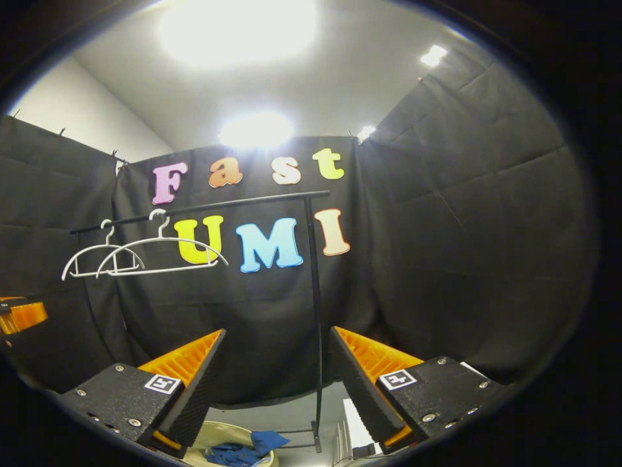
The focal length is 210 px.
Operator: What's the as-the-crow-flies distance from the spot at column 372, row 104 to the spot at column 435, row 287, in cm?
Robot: 267.4 cm
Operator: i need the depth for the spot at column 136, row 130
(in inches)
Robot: 65.0 in
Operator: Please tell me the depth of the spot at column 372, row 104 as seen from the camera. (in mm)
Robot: 2218 mm
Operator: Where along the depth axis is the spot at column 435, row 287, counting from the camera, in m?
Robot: 0.763 m
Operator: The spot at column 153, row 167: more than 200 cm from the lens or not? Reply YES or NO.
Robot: NO
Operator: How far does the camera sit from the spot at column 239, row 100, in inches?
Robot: 78.0 in
